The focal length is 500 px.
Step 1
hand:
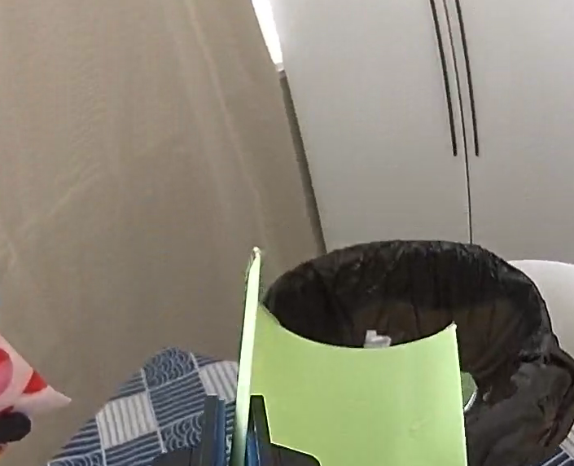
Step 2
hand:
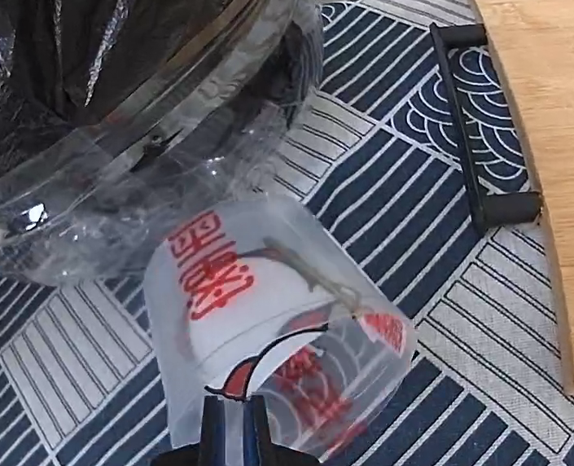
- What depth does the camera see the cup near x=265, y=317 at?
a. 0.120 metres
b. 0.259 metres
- a. 0.120 metres
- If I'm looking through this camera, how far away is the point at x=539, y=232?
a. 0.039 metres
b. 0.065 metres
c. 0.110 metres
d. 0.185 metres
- d. 0.185 metres
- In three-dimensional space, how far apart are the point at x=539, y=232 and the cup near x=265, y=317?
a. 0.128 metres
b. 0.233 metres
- a. 0.128 metres
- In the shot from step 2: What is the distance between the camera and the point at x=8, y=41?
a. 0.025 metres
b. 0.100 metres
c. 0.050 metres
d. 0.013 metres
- b. 0.100 metres
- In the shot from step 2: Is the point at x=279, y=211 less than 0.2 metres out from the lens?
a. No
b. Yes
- b. Yes
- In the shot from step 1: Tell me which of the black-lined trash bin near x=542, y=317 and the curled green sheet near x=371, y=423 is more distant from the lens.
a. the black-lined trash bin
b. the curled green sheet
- a. the black-lined trash bin
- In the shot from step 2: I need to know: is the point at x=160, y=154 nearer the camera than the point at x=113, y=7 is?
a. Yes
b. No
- b. No
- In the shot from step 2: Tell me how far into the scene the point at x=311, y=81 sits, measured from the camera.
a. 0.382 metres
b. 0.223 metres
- b. 0.223 metres
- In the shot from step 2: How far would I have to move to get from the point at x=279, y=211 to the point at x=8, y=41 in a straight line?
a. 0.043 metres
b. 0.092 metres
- b. 0.092 metres
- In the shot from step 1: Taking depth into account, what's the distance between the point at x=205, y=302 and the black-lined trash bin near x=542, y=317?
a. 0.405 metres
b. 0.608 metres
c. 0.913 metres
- c. 0.913 metres
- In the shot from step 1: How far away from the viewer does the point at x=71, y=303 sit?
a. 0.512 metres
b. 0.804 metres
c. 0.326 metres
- b. 0.804 metres
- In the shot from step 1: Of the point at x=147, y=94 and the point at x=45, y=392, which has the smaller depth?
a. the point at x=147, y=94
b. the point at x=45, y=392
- b. the point at x=45, y=392
